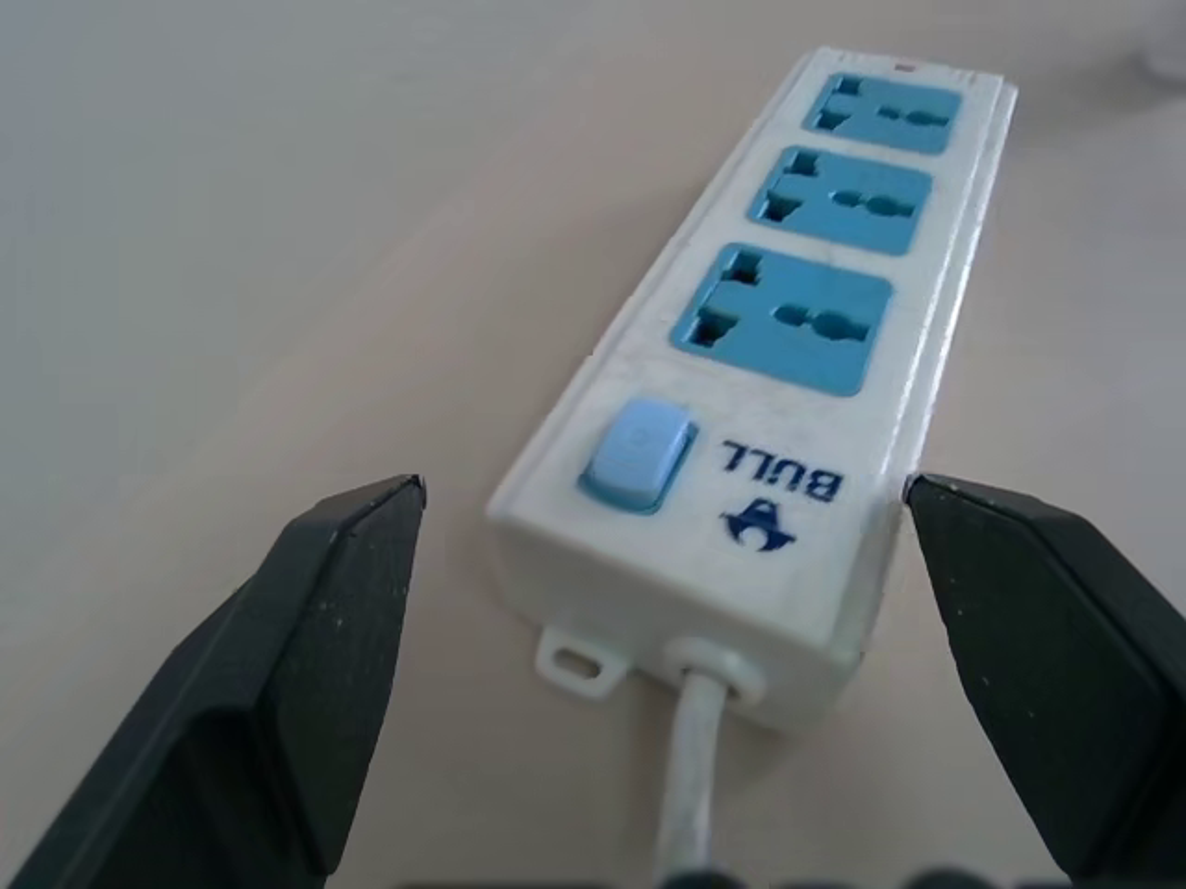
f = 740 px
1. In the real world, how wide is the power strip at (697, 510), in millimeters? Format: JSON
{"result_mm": 56}
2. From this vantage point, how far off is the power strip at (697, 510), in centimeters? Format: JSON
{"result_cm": 10.6}
